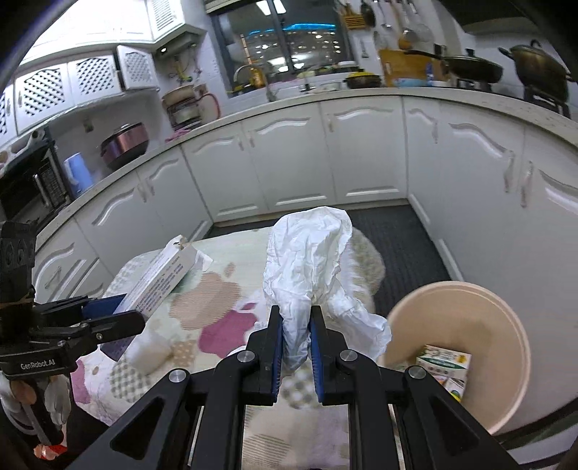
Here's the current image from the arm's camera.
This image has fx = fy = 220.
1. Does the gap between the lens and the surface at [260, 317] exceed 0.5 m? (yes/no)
No
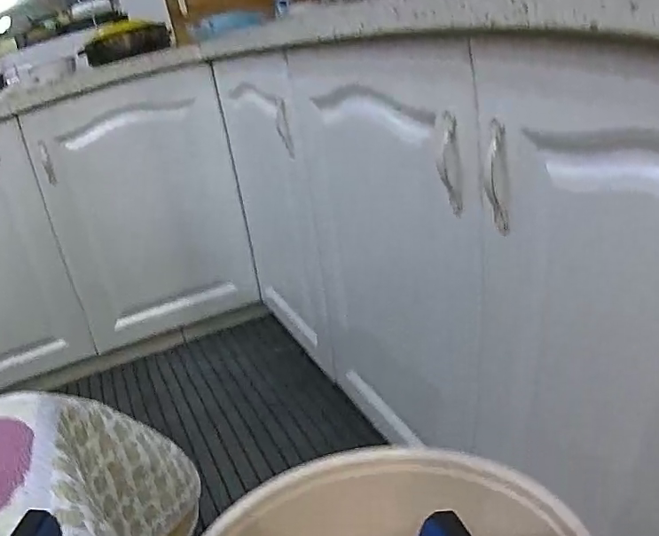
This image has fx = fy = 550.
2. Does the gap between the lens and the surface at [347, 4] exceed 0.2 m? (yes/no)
Yes
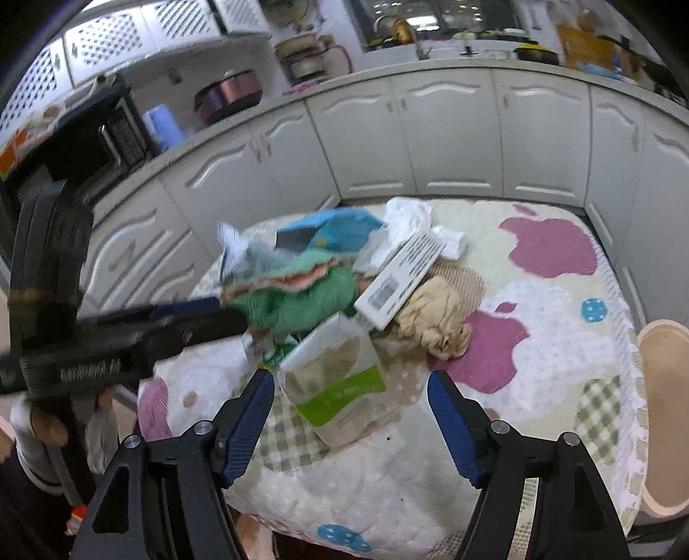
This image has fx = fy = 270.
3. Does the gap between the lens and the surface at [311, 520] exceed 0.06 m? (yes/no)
Yes
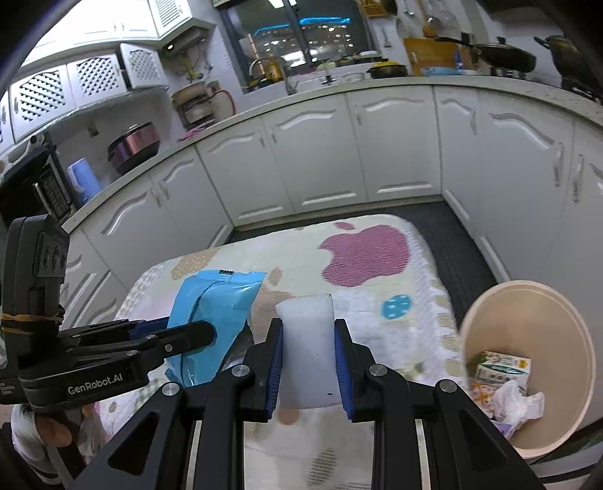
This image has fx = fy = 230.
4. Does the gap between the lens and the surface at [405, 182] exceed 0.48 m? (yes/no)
Yes
